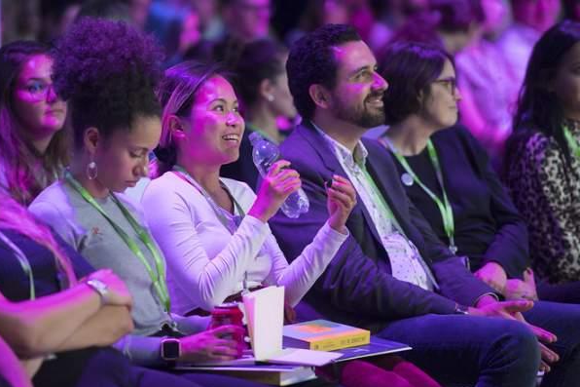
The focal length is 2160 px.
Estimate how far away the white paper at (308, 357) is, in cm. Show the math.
Opposite edges: (266, 360), (342, 354)
Actual span ≈ 19.7 cm
Span in the image = √((342 - 266)² + (360 - 354)²) = 76 px
Distance from the camera = focal length · actual span / span in the image = 2160 · 19.7 / 76 = 559.9 cm
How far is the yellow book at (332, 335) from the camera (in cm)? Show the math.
Opposite edges: (283, 332), (370, 338)
Actual span ≈ 24.8 cm
Span in the image = √((370 - 283)² + (338 - 332)²) = 87 px
Distance from the camera = focal length · actual span / span in the image = 2160 · 24.8 / 87 = 615.7 cm
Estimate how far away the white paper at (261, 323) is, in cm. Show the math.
Opposite edges: (263, 287), (263, 361)
Actual span ≈ 18.9 cm
Span in the image = 361 - 287 = 74 px
Distance from the camera = focal length · actual span / span in the image = 2160 · 18.9 / 74 = 551.7 cm
